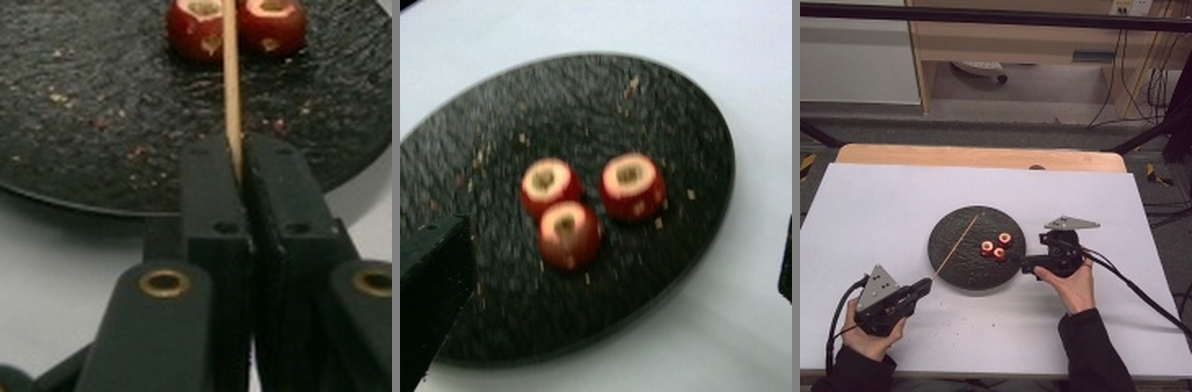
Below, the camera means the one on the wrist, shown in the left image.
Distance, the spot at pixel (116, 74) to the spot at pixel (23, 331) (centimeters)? 11.3 centimeters
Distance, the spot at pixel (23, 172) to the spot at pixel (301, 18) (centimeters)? 13.7 centimeters
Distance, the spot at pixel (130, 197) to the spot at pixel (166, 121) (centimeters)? 5.1 centimeters
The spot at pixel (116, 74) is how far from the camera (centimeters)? 24.2 centimeters
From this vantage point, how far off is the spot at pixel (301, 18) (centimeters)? 25.4 centimeters
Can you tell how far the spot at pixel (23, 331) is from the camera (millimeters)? 172 millimeters
